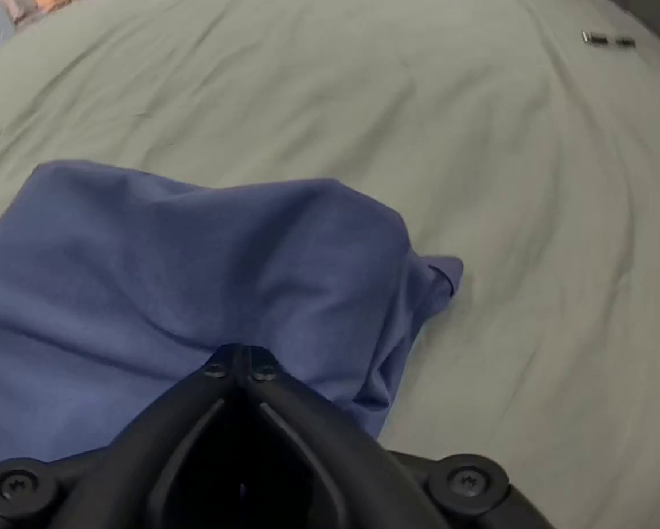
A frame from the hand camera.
The spot at (63, 9) appears at a camera distance of 541mm.
The spot at (465, 333) lies at roughly 126mm from the camera.
When the spot at (439, 248) and the spot at (465, 439) are compared by camera distance, the farther is the spot at (439, 248).
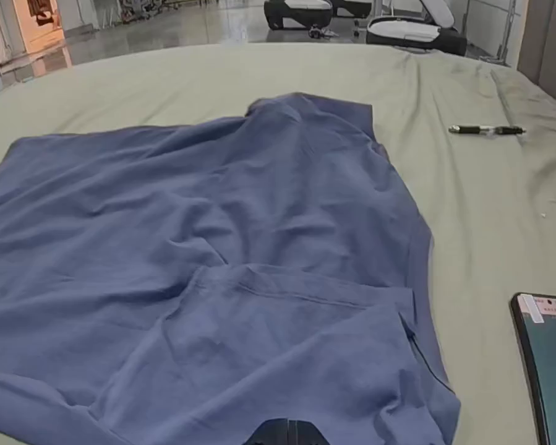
The spot at (74, 276) appears at a camera distance of 285mm.
The spot at (460, 405) lies at roughly 185mm from the camera.
When the spot at (479, 129) and the spot at (316, 29) are compared by camera distance, the farther is the spot at (316, 29).
